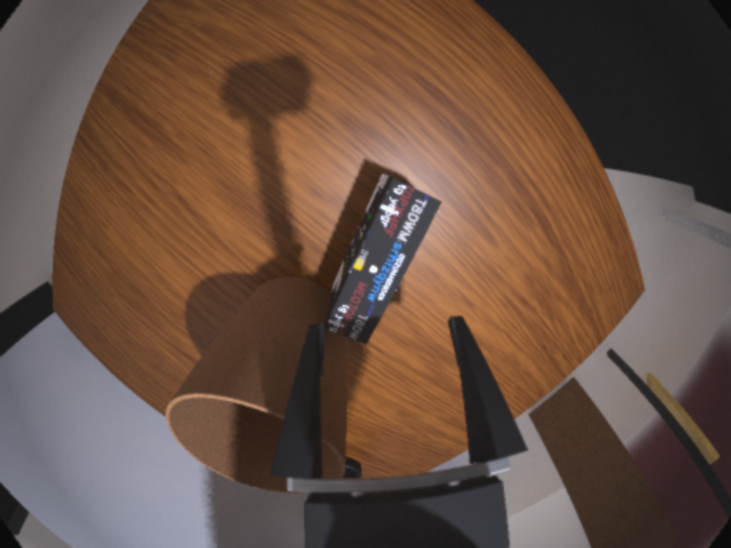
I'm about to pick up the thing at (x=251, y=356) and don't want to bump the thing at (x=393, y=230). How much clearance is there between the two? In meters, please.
Roughly 0.007 m
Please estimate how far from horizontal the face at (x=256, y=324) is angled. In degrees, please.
Roughly 88 degrees
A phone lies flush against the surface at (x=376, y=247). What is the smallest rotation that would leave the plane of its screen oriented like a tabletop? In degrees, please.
Roughly 0 degrees
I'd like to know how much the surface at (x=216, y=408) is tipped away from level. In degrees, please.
Roughly 89 degrees
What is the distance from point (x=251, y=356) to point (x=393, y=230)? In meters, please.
Roughly 0.108 m
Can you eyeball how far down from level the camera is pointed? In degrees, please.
Roughly 67 degrees
